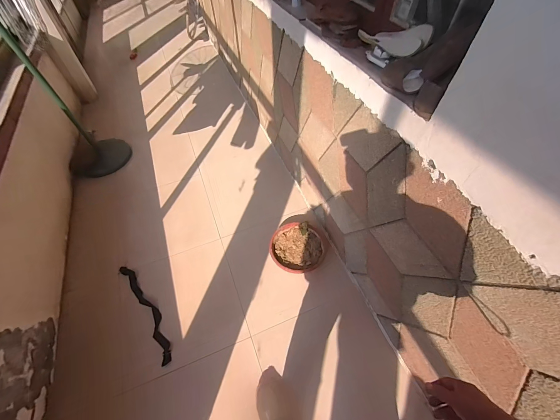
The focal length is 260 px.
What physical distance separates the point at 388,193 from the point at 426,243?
8.37 inches

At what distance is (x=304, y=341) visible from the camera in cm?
125.0

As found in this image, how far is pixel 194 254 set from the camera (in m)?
1.52

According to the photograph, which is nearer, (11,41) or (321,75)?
(321,75)

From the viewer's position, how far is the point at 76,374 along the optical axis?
115.8cm

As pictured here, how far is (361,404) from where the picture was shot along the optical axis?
108.6 centimetres

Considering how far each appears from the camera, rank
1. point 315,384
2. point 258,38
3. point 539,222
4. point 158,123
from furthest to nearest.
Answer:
point 158,123
point 258,38
point 315,384
point 539,222

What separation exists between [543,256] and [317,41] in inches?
38.58

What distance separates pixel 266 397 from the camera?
1.11 meters

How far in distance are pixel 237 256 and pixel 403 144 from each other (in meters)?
1.08

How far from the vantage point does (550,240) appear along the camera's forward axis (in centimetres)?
48.3

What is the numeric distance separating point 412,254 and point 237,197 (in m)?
1.17

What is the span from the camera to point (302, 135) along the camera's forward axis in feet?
4.76

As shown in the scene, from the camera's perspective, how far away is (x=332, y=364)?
3.906 ft

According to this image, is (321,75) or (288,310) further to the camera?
(288,310)

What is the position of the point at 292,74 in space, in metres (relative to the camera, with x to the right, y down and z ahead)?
(0.064, -0.695, 1.322)

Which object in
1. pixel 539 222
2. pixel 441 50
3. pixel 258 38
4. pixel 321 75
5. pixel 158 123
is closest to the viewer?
pixel 539 222

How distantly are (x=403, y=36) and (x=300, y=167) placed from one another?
0.95 m

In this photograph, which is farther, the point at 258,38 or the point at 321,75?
the point at 258,38

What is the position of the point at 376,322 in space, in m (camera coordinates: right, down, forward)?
(0.466, 0.545, 1.247)

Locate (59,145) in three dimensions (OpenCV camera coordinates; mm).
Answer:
(-1449, -424, 1683)

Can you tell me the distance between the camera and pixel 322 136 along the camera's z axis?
48.46 inches

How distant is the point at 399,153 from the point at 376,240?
1.338 ft
